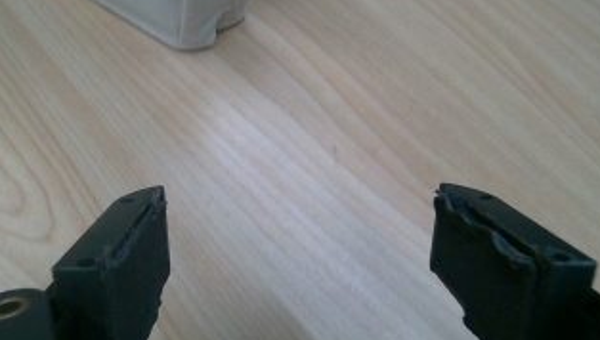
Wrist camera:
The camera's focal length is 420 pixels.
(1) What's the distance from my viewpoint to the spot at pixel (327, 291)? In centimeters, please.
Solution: 14.6 centimeters.
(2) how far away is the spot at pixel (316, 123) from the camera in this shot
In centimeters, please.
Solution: 17.9 centimeters.
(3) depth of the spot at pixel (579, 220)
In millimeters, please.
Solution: 196 millimeters.
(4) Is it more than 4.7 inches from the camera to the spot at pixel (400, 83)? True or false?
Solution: True.
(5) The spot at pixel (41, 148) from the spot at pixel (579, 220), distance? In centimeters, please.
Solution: 22.6 centimeters.
